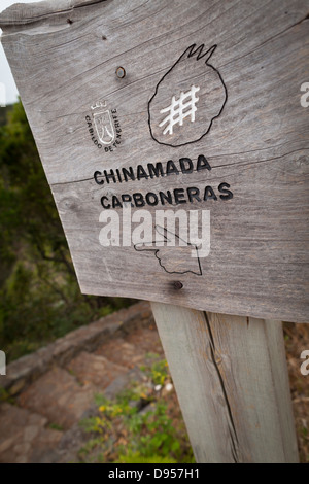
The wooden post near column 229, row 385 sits 50.7 cm from the camera.
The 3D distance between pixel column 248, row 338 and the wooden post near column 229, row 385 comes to 9.1 cm.
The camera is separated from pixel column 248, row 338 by 46.2 cm.
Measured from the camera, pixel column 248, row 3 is 31.6 cm away.
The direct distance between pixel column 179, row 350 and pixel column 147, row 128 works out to 31.4 cm.
